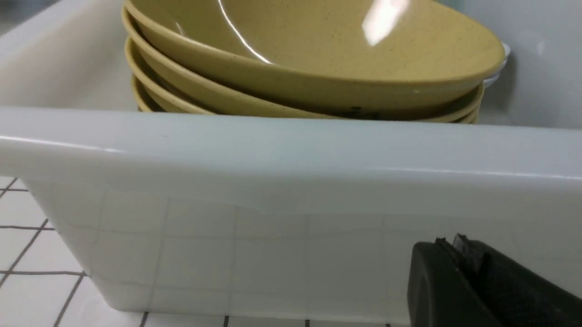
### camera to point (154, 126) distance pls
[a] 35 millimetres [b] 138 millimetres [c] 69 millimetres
b

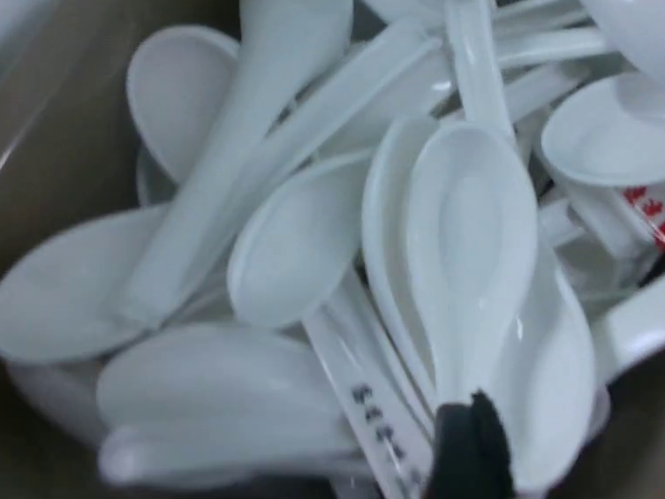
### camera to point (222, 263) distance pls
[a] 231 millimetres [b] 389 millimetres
a

